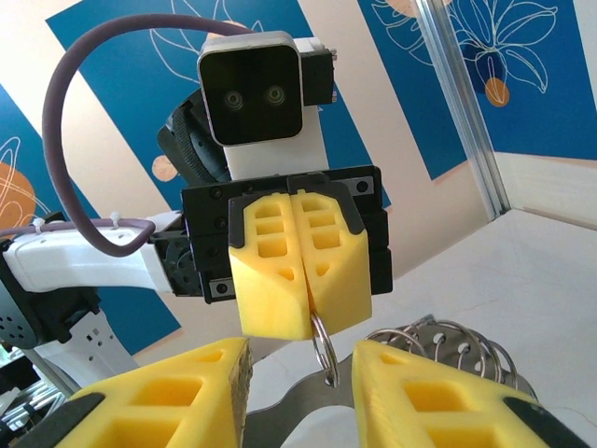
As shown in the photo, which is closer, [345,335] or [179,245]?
[179,245]

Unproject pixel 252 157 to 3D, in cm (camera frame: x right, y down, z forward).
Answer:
(-2.2, -3.3, 18.2)

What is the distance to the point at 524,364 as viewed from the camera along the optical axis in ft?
1.593

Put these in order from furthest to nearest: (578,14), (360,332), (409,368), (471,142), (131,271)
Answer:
(471,142), (360,332), (578,14), (131,271), (409,368)

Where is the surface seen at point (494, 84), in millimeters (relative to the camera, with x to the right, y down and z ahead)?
(381, -268, 699)

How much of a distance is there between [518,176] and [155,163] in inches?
29.49

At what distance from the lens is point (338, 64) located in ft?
2.395

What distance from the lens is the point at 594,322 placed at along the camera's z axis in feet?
1.608

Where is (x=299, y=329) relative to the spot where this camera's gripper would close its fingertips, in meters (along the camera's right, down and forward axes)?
(0.000, -0.002, 0.017)

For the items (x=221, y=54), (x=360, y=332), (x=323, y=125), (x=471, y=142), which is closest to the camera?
(x=221, y=54)

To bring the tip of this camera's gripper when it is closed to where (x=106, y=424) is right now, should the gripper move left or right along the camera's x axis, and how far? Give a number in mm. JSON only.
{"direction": "left", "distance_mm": 31}

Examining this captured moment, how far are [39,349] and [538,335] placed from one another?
24.90 inches

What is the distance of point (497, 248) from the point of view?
72.5 cm

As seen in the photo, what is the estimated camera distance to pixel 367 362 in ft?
0.253

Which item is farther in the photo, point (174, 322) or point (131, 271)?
point (174, 322)

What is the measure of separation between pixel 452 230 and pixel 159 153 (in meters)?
0.678

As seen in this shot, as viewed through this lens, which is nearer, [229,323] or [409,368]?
[409,368]

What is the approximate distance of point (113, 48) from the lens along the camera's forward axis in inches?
25.38

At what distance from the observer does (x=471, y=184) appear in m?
0.856

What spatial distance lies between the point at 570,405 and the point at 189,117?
19.92 inches

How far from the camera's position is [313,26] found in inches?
27.69

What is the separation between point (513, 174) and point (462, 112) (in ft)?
0.566

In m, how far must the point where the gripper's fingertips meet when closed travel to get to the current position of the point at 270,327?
0.028

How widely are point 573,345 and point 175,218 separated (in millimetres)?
520

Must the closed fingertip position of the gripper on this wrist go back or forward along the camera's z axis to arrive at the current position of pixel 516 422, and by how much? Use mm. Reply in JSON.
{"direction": "back", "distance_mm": 37}

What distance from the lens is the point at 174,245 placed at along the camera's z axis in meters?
0.283

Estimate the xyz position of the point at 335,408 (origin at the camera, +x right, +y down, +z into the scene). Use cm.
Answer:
(6.1, 28.9, 57.3)
